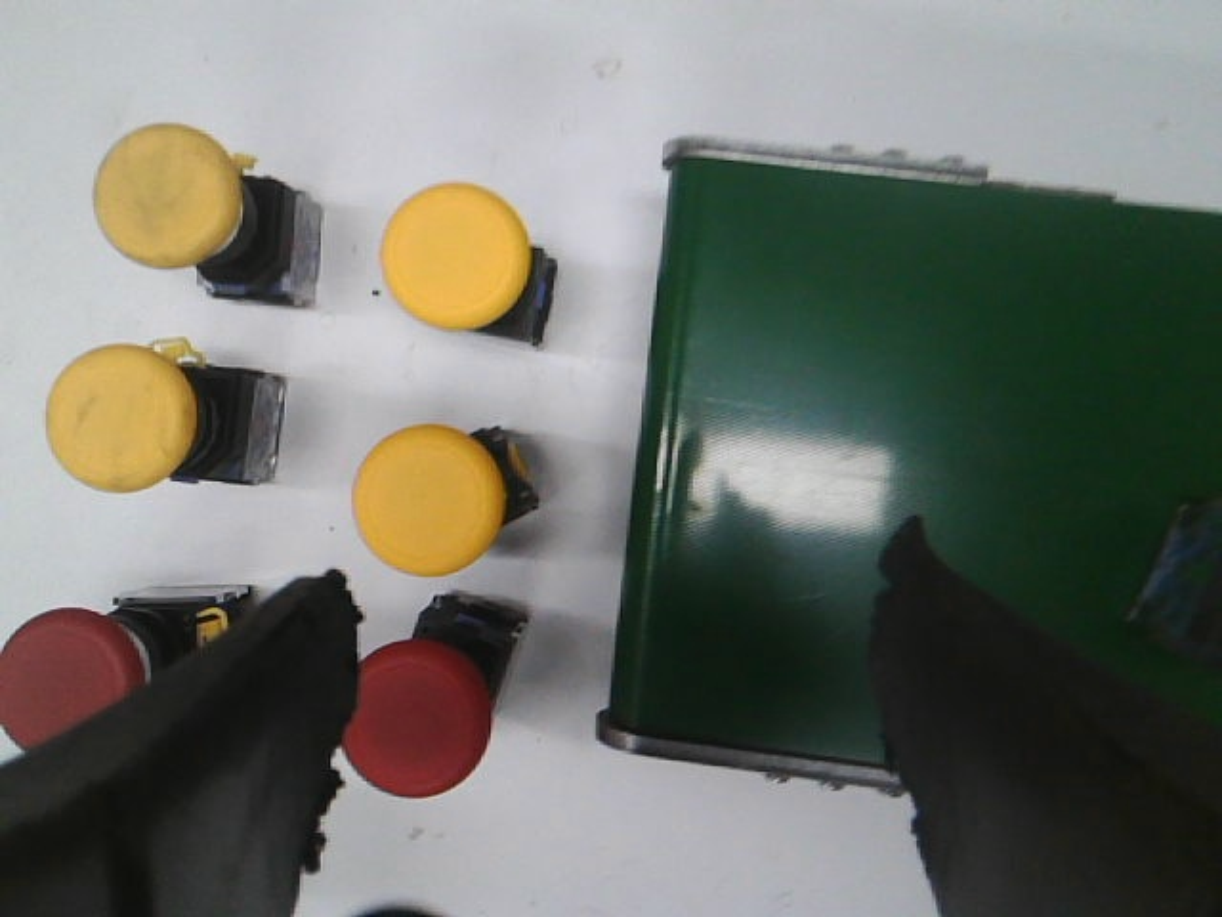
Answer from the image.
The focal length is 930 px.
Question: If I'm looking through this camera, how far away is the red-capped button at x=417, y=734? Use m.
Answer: The range from the camera to the red-capped button at x=417, y=734 is 0.233 meters.

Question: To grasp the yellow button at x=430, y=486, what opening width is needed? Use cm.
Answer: For the yellow button at x=430, y=486, the width is 3.8 centimeters.

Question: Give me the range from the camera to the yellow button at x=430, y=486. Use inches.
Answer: Relative to the camera, the yellow button at x=430, y=486 sits at a depth of 9.3 inches.

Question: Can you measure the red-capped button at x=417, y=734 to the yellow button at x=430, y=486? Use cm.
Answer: Going straight from the red-capped button at x=417, y=734 to the yellow button at x=430, y=486 covers 6.1 centimeters.

